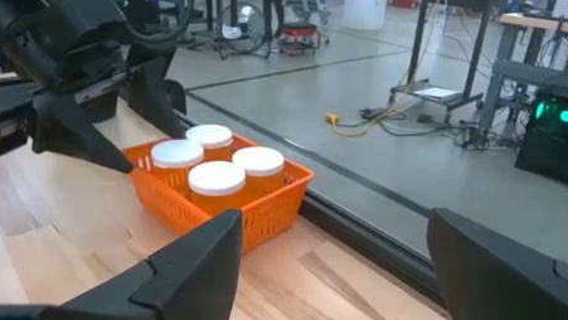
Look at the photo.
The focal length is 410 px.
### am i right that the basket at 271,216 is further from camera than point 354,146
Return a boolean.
false

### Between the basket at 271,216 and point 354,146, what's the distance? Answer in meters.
~2.30 m

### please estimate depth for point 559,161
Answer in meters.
~2.27 m

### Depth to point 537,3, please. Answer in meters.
~2.61 m

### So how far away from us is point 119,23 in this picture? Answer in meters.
~0.34 m

